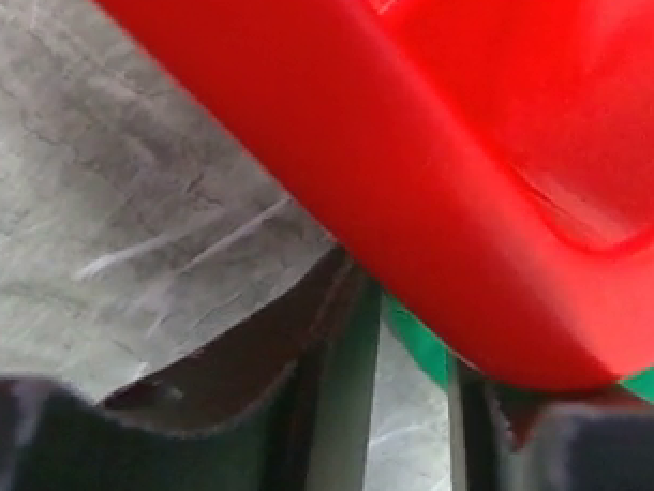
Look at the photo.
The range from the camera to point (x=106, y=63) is 5 inches.
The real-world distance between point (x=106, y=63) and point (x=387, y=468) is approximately 4 inches.
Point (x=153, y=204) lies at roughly 5 inches from the camera.
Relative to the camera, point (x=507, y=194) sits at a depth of 3 inches.
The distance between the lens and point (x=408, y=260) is 3 inches.
